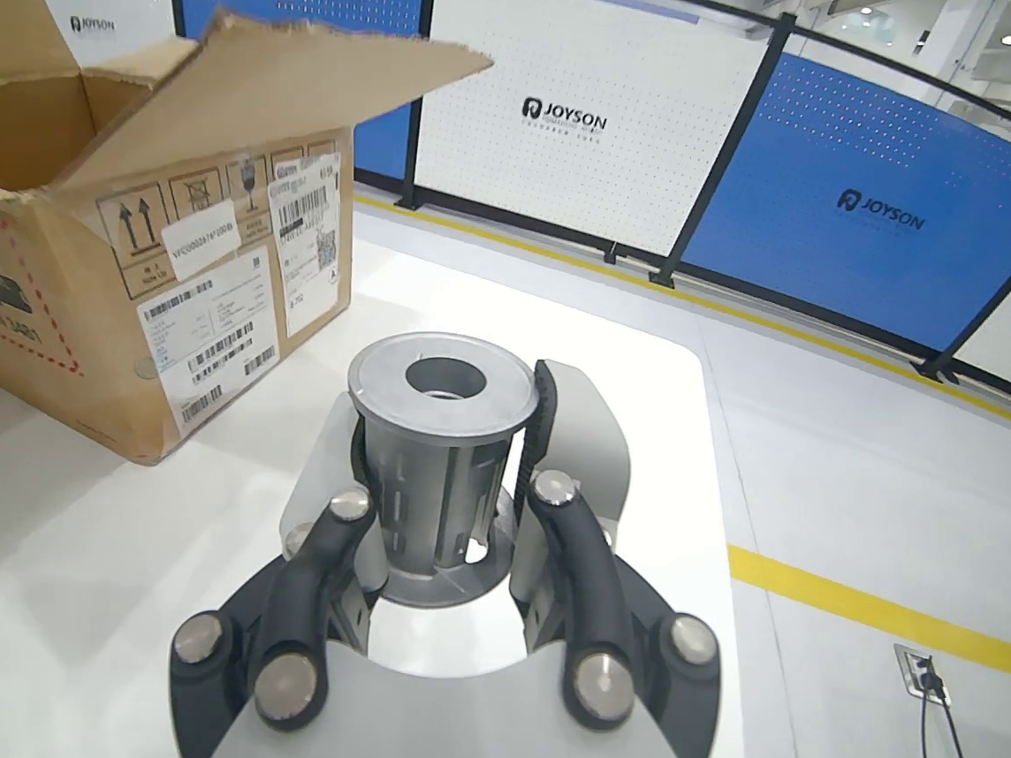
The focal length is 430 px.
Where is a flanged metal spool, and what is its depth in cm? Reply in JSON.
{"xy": [444, 404], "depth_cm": 9.6}
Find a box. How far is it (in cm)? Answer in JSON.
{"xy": [102, 261], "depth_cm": 18.3}
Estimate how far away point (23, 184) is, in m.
0.374
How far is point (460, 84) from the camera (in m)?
2.207
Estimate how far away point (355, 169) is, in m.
2.612
